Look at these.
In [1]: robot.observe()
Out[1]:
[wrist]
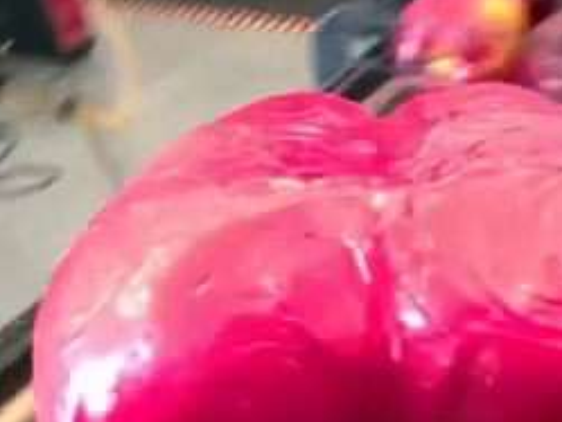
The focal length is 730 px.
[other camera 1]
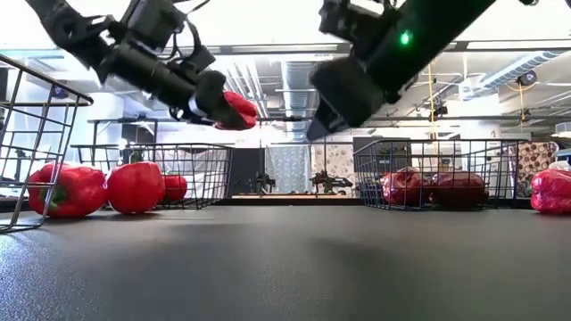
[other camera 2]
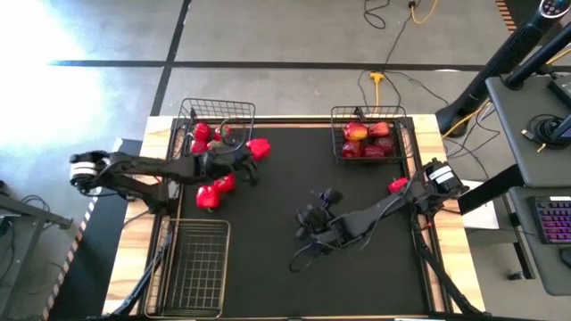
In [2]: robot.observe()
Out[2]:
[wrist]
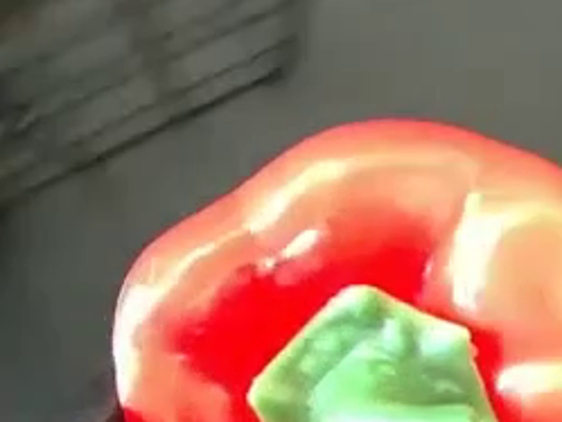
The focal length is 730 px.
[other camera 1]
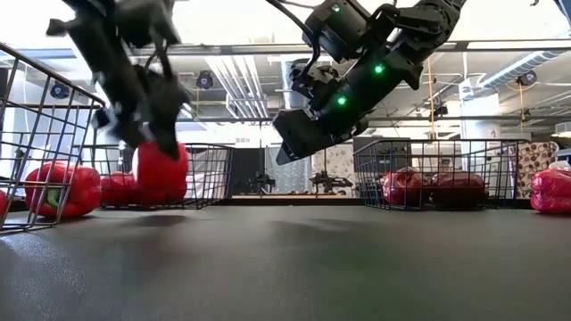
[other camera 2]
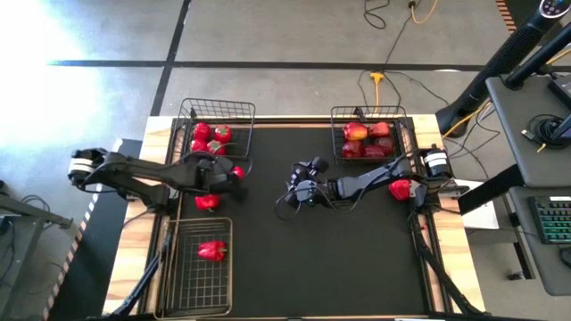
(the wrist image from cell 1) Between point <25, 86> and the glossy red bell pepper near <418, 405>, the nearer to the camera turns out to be the glossy red bell pepper near <418, 405>.
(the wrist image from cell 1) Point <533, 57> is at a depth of 0.407 metres.
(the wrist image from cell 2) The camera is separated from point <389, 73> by 0.205 metres.
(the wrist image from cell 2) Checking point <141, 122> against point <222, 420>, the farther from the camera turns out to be point <141, 122>.
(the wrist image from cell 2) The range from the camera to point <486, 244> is 0.083 metres.
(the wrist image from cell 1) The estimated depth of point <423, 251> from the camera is 0.061 metres.
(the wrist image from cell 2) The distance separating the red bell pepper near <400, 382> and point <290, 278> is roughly 0.018 metres.
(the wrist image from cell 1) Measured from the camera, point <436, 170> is 0.071 metres away.
